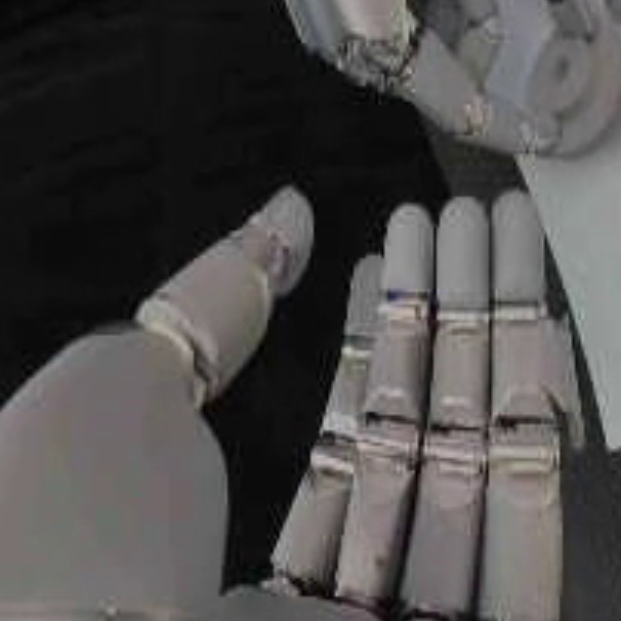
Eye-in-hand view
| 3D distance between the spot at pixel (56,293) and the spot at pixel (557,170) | 0.824 m |
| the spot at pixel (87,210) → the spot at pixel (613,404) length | 0.921 m |
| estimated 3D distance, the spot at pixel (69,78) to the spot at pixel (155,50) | 0.256 m |
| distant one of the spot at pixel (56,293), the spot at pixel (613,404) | the spot at pixel (56,293) |
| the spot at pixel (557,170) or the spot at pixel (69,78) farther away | the spot at pixel (69,78) |
